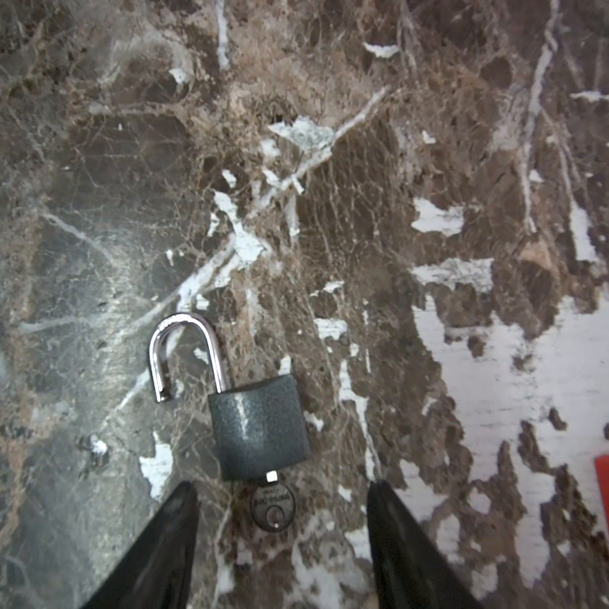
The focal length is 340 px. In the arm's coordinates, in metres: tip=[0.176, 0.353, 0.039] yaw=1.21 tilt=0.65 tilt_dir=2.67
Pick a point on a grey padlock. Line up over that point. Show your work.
Grey padlock: pixel (257, 427)
Going straight down, the gripper lands at: (272, 478)
Error right in the image ~ -0.005 m
Error up in the image ~ 0.015 m
Image right, in the arm's axes = (cos(yaw), sin(yaw)) = (cos(1.21), sin(1.21)) = (0.353, 0.936)
Image up, in the arm's axes = (-sin(yaw), cos(yaw)) = (-0.936, 0.353)
Move = error right * image right + error up * image up = -0.005 * (0.353, 0.936) + 0.015 * (-0.936, 0.353) = (-0.016, 0.001) m
Goal = tip + move = (0.176, 0.353) + (-0.016, 0.001) = (0.160, 0.354) m
Distance to move = sqrt((-0.016)**2 + 0.001**2) = 0.016 m
Already lined up (within 0.02 m)? 0.016 < 0.02, so yes
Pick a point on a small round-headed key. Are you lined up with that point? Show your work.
Small round-headed key: pixel (272, 506)
Going straight down, the gripper lands at: (272, 478)
Error right in the image ~ 0.001 m
Error up in the image ~ -0.012 m
Image right, in the arm's axes = (cos(yaw), sin(yaw)) = (cos(1.21), sin(1.21)) = (0.353, 0.936)
Image up, in the arm's axes = (-sin(yaw), cos(yaw)) = (-0.936, 0.353)
Move = error right * image right + error up * image up = 0.001 * (0.353, 0.936) + (-0.012) * (-0.936, 0.353) = (0.012, -0.003) m
Goal = tip + move = (0.176, 0.353) + (0.012, -0.003) = (0.188, 0.350) m
Distance to move = sqrt(0.012**2 + (-0.003)**2) = 0.012 m
Lined up (within 0.02 m)? 0.012 < 0.02, so yes
